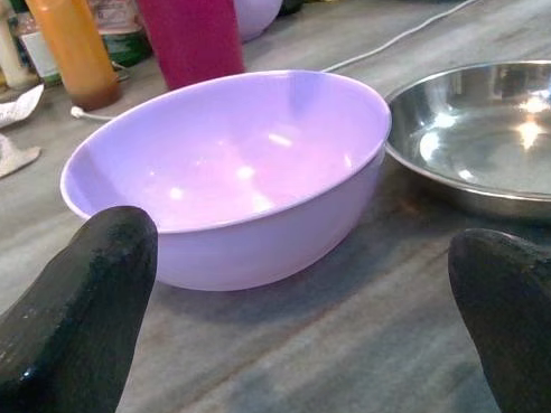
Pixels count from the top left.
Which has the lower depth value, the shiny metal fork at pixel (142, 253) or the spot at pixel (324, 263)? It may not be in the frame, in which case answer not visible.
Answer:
not visible
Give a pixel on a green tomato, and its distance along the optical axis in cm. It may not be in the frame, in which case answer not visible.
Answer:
not visible
